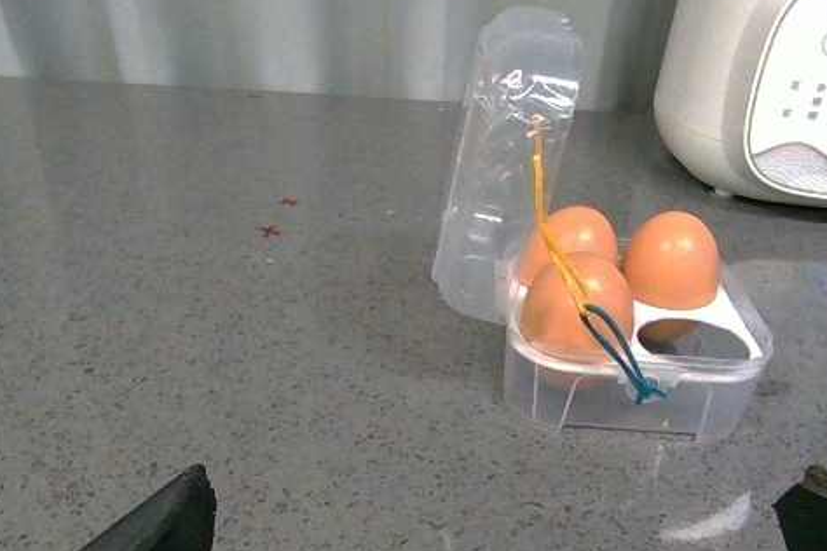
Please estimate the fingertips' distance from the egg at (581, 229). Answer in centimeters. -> 20.3
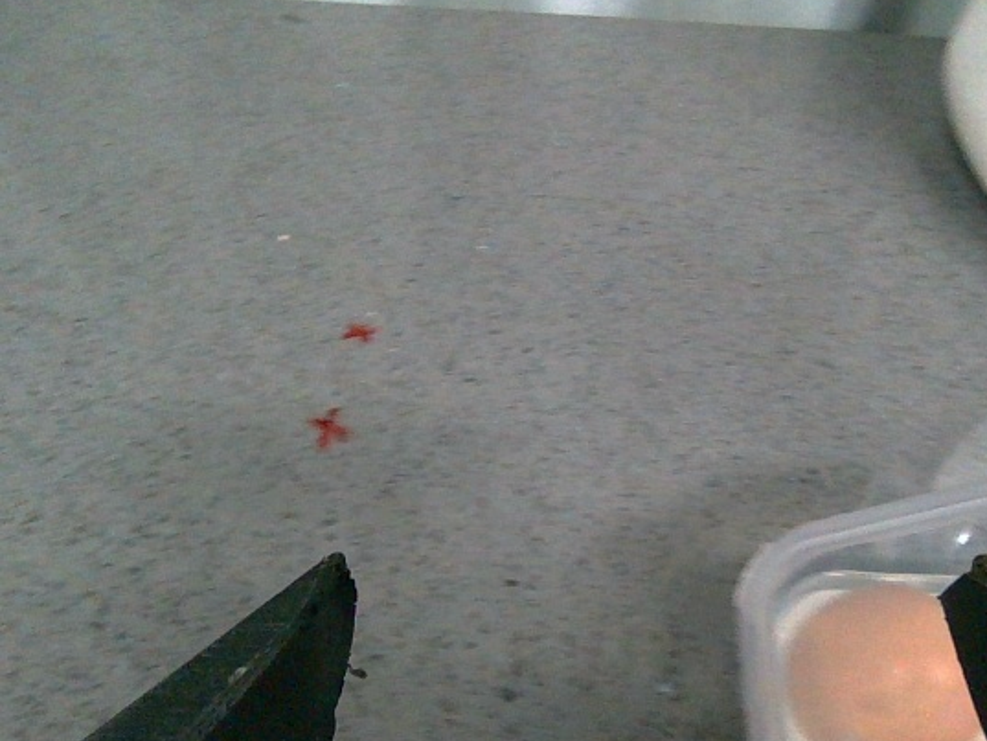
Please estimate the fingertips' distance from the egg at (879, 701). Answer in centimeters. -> 7.6
